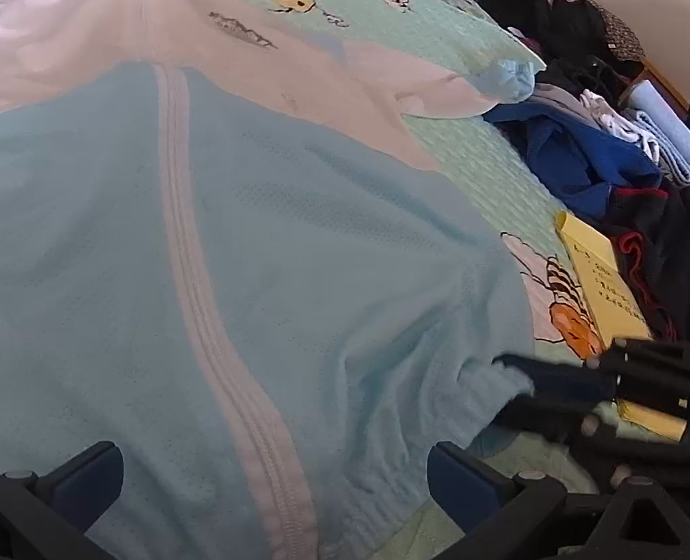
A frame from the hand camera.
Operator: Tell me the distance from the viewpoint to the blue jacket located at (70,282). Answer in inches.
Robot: 7.4
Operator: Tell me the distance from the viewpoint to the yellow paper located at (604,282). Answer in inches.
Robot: 18.6
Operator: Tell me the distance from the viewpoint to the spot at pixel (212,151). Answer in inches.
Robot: 10.8
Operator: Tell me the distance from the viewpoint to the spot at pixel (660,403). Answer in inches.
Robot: 8.2
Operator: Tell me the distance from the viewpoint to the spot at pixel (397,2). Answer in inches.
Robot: 30.9
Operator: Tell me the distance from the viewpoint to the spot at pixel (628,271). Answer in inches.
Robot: 20.3
